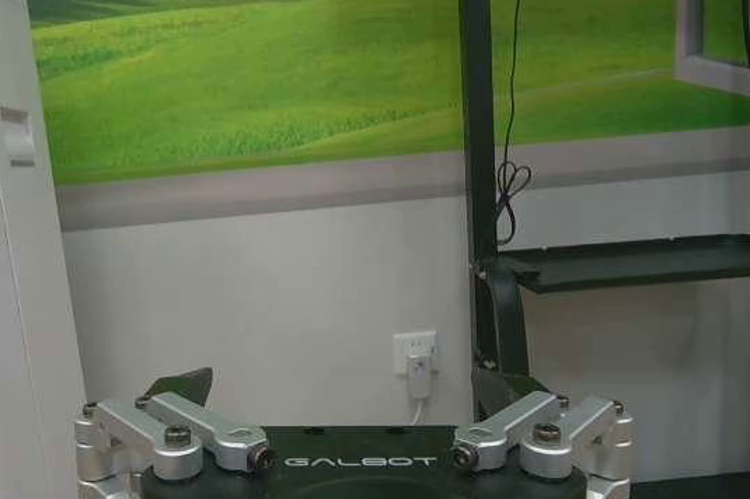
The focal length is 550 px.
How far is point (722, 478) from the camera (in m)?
1.094
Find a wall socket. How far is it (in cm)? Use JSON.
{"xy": [407, 342], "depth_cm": 106.8}
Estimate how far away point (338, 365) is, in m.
1.076
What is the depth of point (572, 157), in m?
1.029
